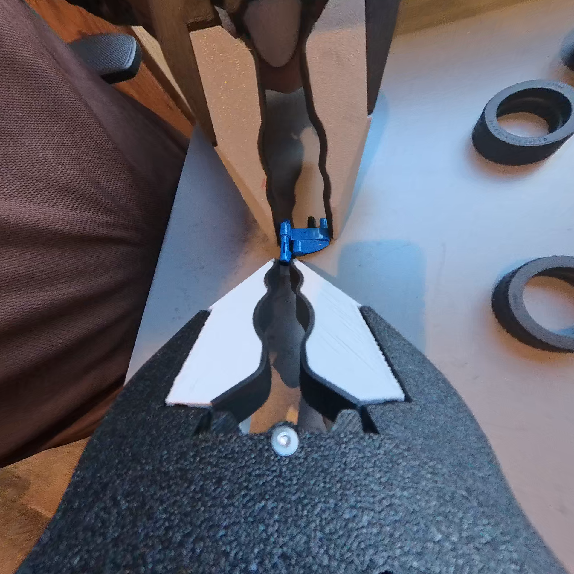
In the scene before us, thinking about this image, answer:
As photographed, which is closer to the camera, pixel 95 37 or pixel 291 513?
pixel 291 513

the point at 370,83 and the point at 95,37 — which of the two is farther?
the point at 95,37

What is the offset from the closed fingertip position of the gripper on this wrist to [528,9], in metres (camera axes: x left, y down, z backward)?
(-0.156, -0.165, -0.002)

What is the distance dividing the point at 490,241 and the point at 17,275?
25.7 cm

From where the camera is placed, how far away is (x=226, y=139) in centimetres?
11.8

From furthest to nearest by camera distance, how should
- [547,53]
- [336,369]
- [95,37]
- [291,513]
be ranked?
[95,37]
[547,53]
[336,369]
[291,513]

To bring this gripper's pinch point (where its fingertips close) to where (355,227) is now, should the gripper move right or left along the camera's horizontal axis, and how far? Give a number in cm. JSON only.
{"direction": "right", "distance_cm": 4.4}

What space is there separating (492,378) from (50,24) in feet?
2.85

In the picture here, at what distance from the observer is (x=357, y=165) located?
12.6 cm

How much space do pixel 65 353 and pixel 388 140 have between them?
255 mm

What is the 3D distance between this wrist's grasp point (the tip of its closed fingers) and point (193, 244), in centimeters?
8.4

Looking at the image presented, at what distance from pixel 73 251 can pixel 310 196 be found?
155 mm

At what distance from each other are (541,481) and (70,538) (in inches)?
6.36

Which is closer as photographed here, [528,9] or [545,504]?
[545,504]

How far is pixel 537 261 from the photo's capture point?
0.11 metres

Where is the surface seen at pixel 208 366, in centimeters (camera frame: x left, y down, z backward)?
(2.4, 2.4, -7.2)

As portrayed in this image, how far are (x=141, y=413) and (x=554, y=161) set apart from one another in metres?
0.22

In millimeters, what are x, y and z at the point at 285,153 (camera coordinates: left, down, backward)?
(1, -102, -185)

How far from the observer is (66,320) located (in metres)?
0.15

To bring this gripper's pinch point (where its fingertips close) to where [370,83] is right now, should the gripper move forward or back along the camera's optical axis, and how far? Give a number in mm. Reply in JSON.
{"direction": "back", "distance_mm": 47}

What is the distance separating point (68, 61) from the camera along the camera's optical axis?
17.2 centimetres

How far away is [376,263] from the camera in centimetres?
14.5

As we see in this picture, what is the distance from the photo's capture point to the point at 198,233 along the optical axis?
0.19 metres

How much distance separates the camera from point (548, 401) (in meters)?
0.11

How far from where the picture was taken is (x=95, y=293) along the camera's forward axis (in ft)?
0.52

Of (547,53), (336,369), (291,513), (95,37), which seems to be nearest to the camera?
(291,513)

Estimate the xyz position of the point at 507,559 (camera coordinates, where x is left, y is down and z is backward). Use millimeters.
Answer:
(-34, 43, -38)
